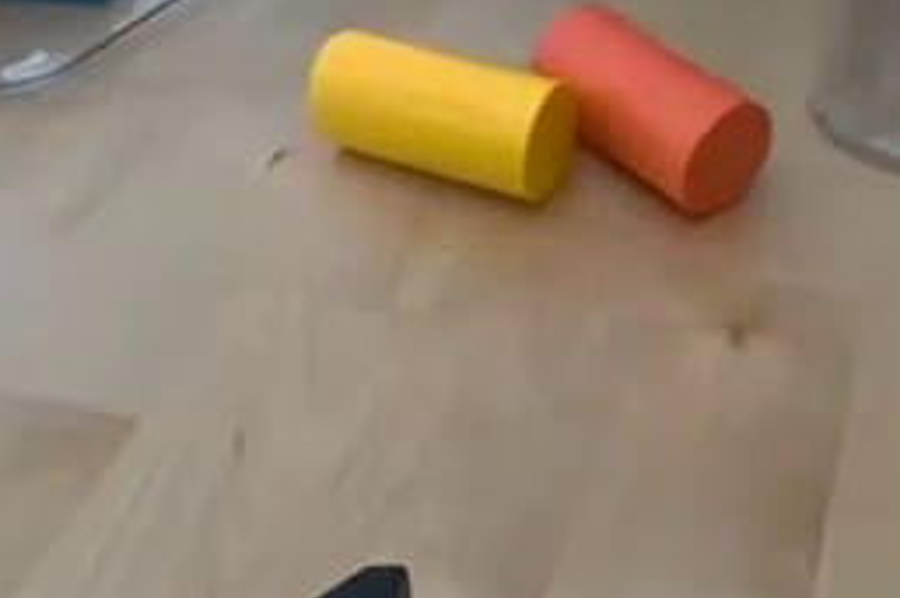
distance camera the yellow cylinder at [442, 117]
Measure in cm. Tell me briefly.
In this image, the depth of the yellow cylinder at [442, 117] is roughly 27.1 centimeters.
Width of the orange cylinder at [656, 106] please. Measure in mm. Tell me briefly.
Measured across, the orange cylinder at [656, 106] comes to 30 millimeters.
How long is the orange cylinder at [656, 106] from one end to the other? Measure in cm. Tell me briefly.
The estimate for the length of the orange cylinder at [656, 106] is 6.6 centimeters.
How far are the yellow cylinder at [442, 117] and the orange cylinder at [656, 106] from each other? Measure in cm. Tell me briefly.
Between the yellow cylinder at [442, 117] and the orange cylinder at [656, 106], the distance is 5.1 centimeters.
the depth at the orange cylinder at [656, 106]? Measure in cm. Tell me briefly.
In camera coordinates, the orange cylinder at [656, 106] has a depth of 26.7 centimeters.
